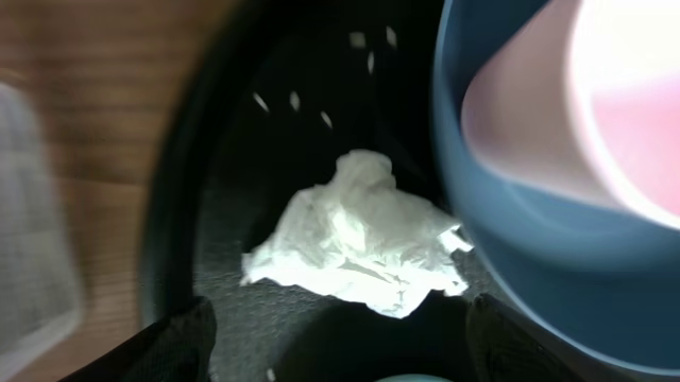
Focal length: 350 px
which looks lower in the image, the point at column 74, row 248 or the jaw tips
the jaw tips
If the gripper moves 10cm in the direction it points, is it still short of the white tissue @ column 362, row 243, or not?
no
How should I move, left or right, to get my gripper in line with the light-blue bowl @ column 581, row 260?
right
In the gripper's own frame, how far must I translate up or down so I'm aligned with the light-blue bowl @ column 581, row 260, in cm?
down 3.1
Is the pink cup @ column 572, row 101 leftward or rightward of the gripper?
right
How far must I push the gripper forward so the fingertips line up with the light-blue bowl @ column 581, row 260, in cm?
6.4
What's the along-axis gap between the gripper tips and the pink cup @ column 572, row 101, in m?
0.005
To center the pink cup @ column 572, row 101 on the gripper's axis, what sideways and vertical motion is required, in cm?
right 5.1, up 5.7
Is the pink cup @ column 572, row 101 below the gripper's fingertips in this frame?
no
